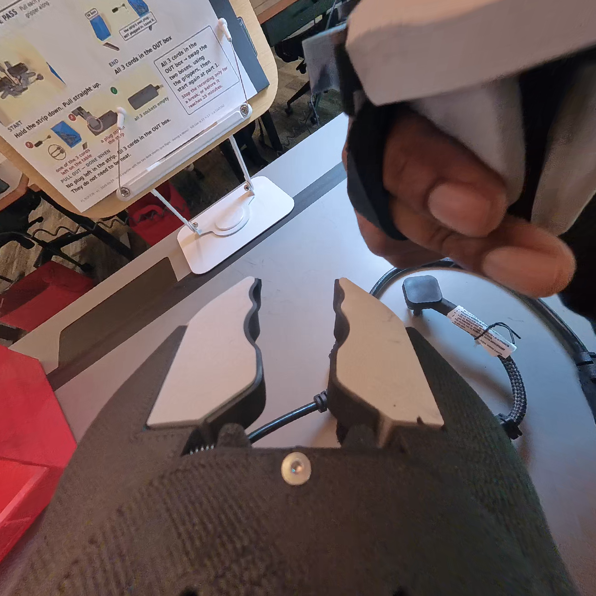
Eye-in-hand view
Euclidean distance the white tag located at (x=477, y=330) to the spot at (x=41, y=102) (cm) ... 51.5
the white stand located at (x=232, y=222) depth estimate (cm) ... 47.3
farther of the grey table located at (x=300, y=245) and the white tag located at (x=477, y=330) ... grey table
